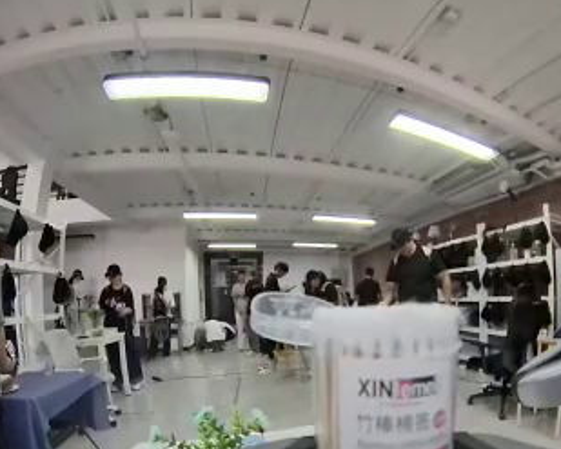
Relative to the camera, the point at (x=216, y=149) sits at a depth of 3.69m.
Relative to the camera, the point at (x=345, y=73) sits at a depth of 2.28m.
Relative to the camera, the point at (x=167, y=404) sits at a depth of 2.62m.
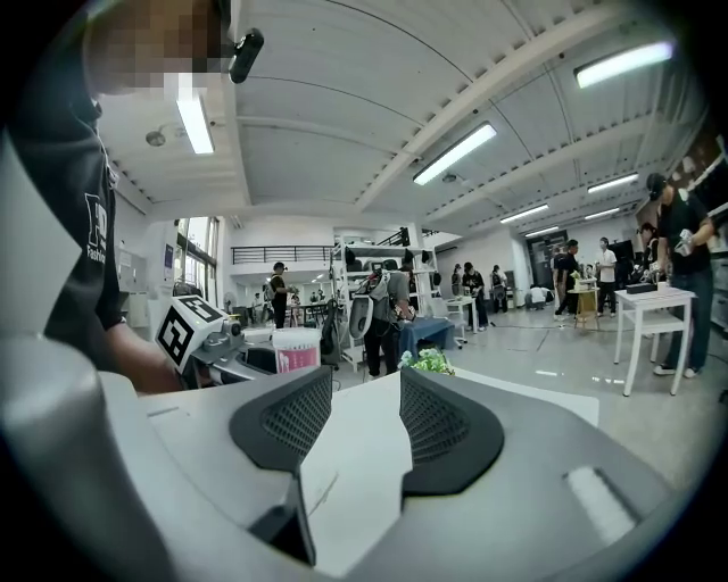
Relative to the camera, the point at (x=338, y=206) sits at a depth of 3.06m.
Relative to the camera, the container at (x=295, y=350) sits at a depth of 0.19m.
Relative to the camera, the point at (x=416, y=272) sits at a depth of 3.20m.
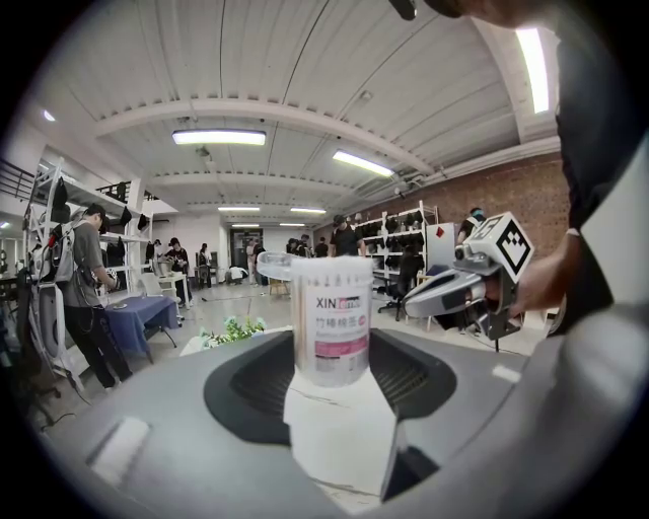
Relative to the camera, the point at (x=214, y=260) sits at a depth of 4.83m.
Relative to the camera, the point at (x=383, y=304) sits at a depth of 2.93m.
Relative to the camera, the point at (x=227, y=171) sits at a depth of 2.71m.
